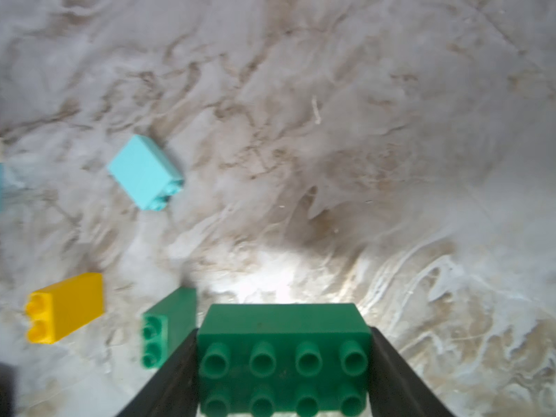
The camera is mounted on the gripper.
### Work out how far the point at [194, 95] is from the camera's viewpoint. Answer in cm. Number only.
16.8

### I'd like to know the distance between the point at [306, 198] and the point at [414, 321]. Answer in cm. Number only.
10.6

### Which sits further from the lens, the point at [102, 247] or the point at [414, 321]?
point at [102, 247]

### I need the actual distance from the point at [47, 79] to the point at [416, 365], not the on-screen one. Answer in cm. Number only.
33.5

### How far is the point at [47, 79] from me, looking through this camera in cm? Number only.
18.6

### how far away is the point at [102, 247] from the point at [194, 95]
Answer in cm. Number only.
13.2

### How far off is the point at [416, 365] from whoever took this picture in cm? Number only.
15.6

